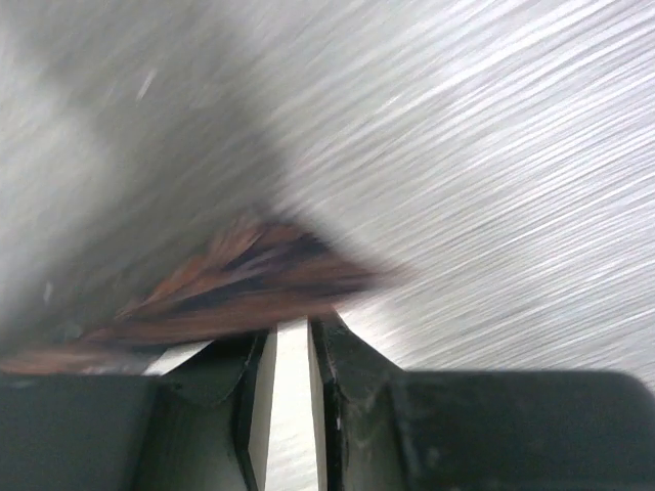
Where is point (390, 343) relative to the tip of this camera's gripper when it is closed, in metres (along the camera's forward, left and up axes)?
(0.039, -0.039, -0.021)

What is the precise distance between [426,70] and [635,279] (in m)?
0.13

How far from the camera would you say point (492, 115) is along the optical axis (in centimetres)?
13.9

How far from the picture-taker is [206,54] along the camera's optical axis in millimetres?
119

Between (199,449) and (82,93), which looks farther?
(82,93)

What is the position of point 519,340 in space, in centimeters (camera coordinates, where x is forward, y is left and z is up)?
(19.5, -8.2, -4.1)

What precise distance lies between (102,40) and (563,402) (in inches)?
5.09

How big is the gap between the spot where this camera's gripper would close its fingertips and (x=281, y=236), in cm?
2.3

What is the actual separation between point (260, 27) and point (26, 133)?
0.245ft

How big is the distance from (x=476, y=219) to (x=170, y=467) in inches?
5.47

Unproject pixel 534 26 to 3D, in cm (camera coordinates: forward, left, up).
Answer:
(12.7, -5.7, 6.1)

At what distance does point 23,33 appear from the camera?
110 millimetres

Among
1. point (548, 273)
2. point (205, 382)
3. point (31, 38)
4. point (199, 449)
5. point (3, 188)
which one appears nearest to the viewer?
point (199, 449)

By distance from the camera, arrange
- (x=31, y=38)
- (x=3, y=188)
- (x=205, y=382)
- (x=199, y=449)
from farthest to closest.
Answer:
(x=3, y=188) → (x=31, y=38) → (x=205, y=382) → (x=199, y=449)

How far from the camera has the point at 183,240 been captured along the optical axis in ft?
0.49

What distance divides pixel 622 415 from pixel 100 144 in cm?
13.7

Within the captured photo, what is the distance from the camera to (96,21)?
0.365ft

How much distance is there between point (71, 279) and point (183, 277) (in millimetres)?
40

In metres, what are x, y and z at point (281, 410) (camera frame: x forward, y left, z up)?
(0.203, 0.021, -0.077)

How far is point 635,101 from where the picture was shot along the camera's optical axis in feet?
0.47

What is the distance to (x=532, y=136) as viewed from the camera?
0.475ft

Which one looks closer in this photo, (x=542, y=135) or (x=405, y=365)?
(x=542, y=135)

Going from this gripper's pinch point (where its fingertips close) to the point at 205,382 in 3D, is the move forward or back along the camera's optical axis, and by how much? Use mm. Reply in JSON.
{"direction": "back", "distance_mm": 75}

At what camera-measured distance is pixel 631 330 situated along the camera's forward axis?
201 millimetres

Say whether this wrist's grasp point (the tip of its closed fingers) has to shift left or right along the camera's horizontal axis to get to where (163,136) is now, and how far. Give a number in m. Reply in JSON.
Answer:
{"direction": "left", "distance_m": 0.036}

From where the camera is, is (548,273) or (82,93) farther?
(548,273)

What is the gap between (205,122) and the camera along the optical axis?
0.13 meters
